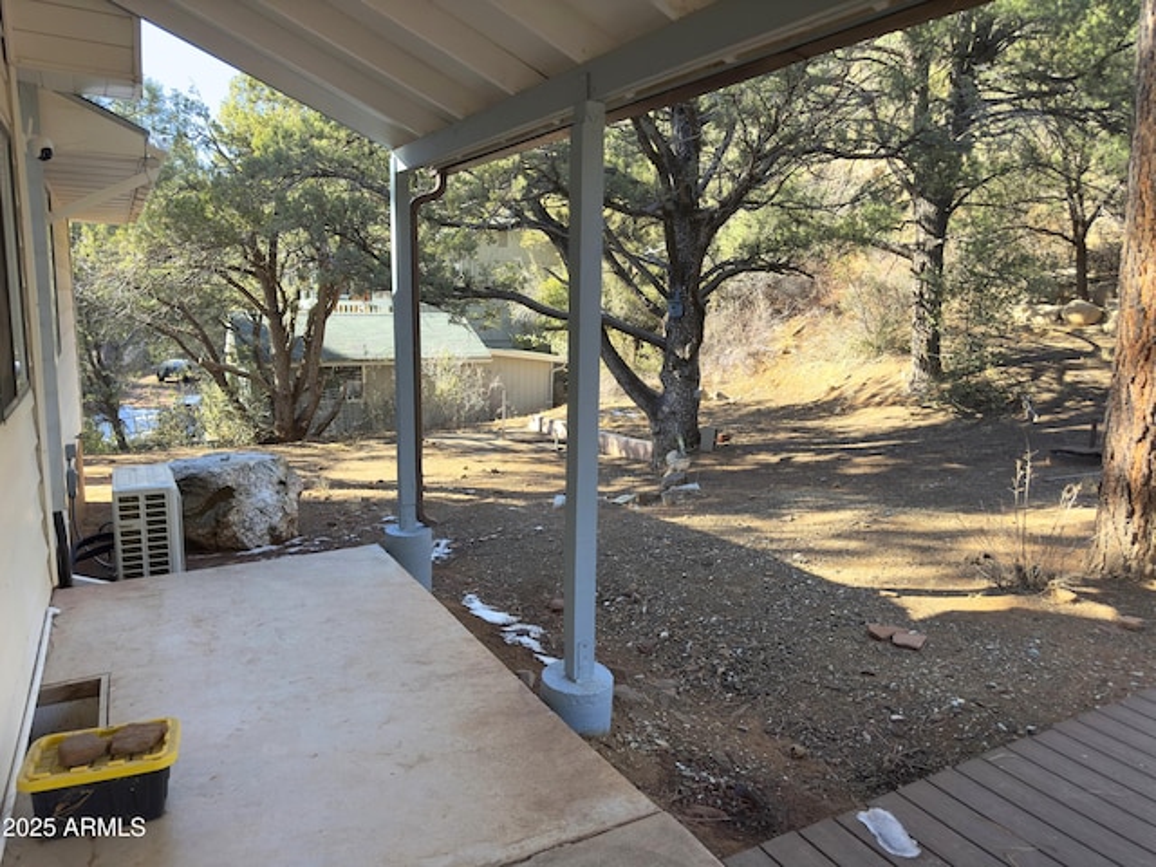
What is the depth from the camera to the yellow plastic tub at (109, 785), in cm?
180.7
